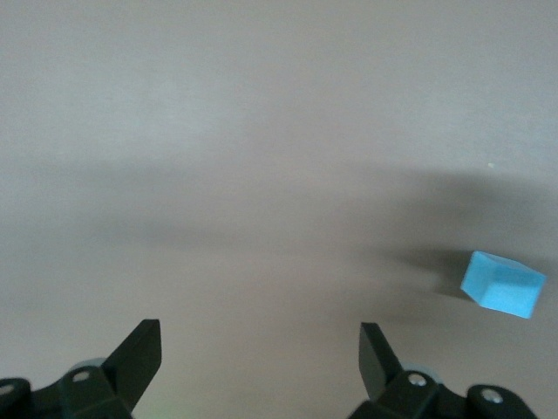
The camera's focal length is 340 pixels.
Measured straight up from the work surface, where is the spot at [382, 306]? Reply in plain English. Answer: It's 0.0 cm up.
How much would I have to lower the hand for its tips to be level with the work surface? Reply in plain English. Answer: The drop is 32.1 cm.
